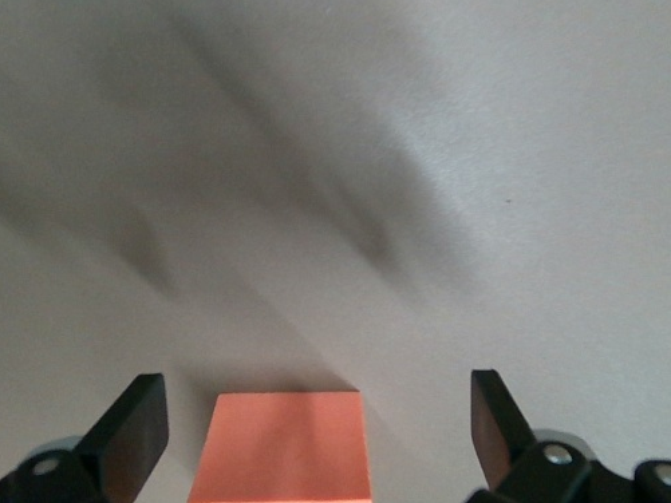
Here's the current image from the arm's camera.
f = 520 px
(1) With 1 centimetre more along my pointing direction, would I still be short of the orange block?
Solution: yes
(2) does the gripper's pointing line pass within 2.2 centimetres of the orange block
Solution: no
